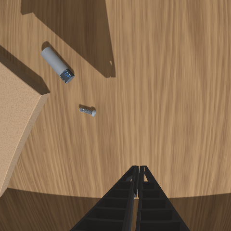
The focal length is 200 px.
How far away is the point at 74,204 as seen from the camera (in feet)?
0.944

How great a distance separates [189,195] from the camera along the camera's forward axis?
26.0 cm

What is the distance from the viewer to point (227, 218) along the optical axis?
263 millimetres

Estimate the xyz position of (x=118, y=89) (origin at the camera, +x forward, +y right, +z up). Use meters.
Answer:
(0.239, 0.004, 0.030)

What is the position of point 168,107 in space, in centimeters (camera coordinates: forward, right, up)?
(23.6, 6.3, 1.0)

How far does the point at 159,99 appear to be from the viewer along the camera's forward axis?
235mm

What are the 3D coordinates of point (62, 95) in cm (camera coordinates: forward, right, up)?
(25.0, -6.7, 2.5)

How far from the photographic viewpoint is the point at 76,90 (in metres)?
0.246

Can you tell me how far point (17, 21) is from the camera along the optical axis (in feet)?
0.773

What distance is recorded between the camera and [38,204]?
0.980 feet

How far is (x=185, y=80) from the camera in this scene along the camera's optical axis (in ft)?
0.741

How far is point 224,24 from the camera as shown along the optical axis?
20.3 cm
